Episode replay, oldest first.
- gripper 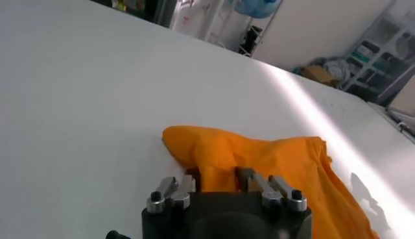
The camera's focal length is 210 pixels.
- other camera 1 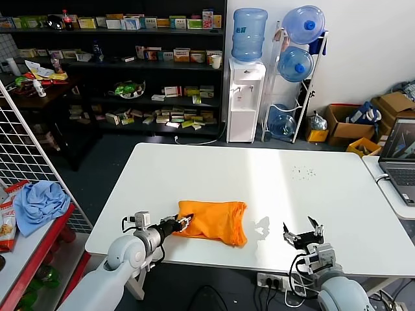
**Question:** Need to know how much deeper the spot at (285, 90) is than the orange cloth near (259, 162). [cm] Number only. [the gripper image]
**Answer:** 30.0

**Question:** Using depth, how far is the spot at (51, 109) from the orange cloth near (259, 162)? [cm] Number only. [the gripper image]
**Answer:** 24.4

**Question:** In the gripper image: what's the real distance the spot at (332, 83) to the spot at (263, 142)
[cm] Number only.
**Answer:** 247.9

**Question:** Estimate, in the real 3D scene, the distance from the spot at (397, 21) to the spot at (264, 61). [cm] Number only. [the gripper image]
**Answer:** 150.9

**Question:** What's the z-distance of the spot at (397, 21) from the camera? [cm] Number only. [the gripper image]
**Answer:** 228.7

